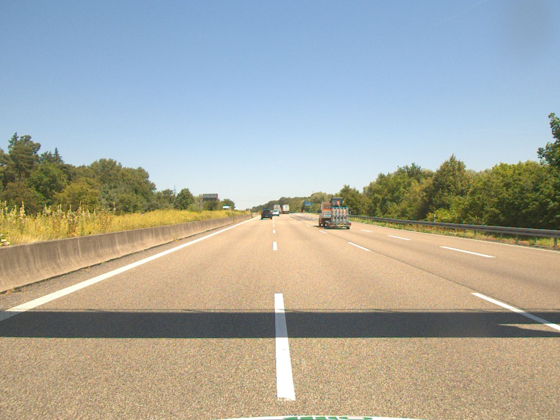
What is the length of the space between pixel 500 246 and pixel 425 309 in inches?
712

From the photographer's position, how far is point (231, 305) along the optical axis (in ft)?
30.6

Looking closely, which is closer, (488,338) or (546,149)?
(488,338)

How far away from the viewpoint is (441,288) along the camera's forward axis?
1136 cm

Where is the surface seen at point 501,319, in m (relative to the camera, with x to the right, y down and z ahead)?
(3.22, 1.51, 8.13)

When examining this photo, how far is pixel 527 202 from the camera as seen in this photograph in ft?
102

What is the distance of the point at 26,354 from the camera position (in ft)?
20.0

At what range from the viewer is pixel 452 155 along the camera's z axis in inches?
2244

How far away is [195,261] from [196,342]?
34.5ft

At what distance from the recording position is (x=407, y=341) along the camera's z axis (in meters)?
6.74

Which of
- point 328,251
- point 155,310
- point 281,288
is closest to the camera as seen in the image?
point 155,310

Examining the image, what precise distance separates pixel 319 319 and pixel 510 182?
107ft

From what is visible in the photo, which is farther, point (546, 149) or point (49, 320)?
point (546, 149)

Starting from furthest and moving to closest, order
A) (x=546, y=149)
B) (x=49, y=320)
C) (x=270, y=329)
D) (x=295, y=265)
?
(x=546, y=149) → (x=295, y=265) → (x=49, y=320) → (x=270, y=329)

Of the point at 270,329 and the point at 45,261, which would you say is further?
the point at 45,261

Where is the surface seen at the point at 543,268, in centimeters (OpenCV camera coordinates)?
(729, 155, 1542)

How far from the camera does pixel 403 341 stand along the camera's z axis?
21.8 feet

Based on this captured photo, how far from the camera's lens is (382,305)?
9.33m

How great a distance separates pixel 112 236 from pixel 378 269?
820cm

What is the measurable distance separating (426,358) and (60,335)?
14.3 feet

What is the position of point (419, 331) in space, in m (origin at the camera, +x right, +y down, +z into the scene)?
(1.81, 1.50, 7.30)

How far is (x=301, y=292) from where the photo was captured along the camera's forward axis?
10661 mm

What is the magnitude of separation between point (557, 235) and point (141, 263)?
1782 cm
